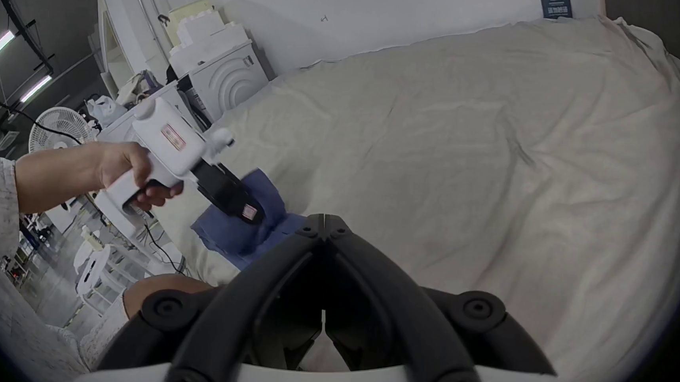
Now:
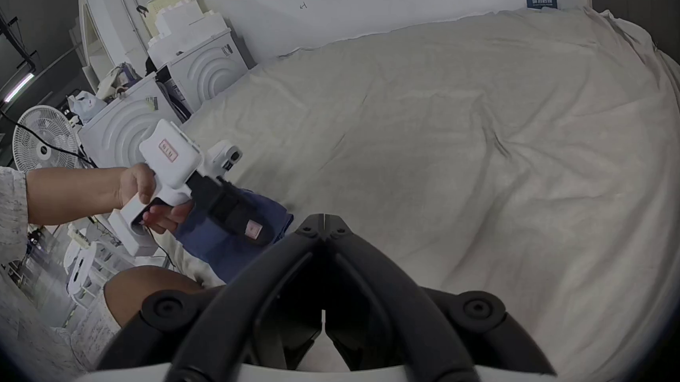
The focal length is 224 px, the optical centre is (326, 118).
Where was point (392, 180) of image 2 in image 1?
[421, 189]
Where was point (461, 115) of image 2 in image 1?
[486, 126]
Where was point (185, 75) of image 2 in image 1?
[206, 85]
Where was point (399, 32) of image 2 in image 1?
[420, 44]
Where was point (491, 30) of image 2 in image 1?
[510, 42]
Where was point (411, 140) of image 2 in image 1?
[439, 151]
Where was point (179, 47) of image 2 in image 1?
[201, 57]
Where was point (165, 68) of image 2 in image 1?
[186, 77]
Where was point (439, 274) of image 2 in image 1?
[467, 279]
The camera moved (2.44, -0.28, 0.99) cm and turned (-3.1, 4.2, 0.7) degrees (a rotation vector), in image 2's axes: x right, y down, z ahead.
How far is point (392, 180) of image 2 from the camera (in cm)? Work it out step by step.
Match in image 1: (421, 189)
Lens distortion: too large to triangulate
Depth by eye ≈ 31.1 cm
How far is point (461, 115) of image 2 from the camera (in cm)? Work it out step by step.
Match in image 1: (486, 126)
Lens distortion: too large to triangulate
Depth by eye ≈ 35.1 cm
